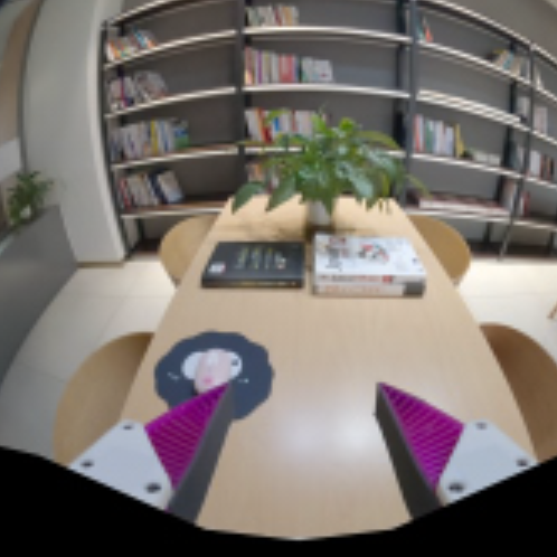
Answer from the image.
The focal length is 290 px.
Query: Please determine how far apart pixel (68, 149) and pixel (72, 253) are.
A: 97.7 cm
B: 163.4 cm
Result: A
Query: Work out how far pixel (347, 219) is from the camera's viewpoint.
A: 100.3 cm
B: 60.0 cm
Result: A
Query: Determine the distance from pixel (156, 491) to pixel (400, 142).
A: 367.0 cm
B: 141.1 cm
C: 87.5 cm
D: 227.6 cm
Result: D
